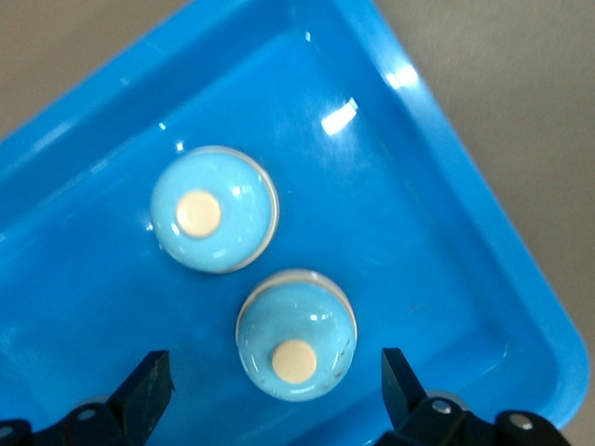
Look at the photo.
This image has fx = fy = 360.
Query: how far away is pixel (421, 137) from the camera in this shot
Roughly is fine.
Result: The range from the camera to pixel (421, 137) is 16 centimeters.
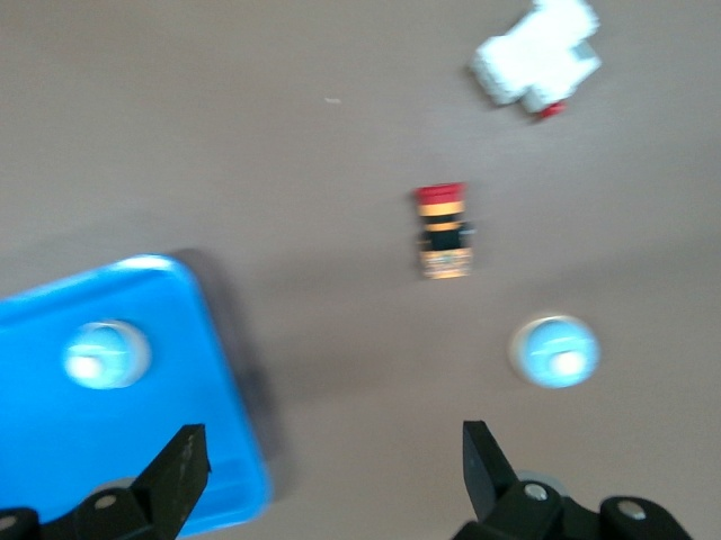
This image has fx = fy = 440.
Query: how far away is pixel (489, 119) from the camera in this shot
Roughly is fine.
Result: The range from the camera to pixel (489, 119) is 37 centimeters.
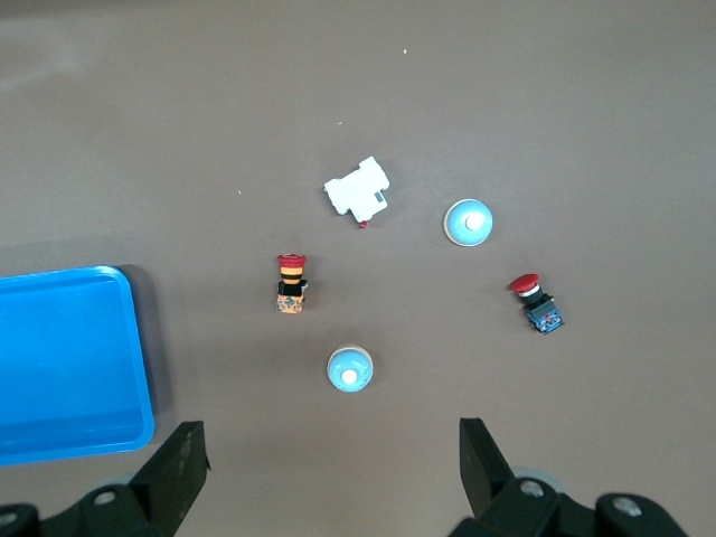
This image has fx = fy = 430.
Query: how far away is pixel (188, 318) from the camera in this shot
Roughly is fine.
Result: The range from the camera to pixel (188, 318) is 62 centimeters.
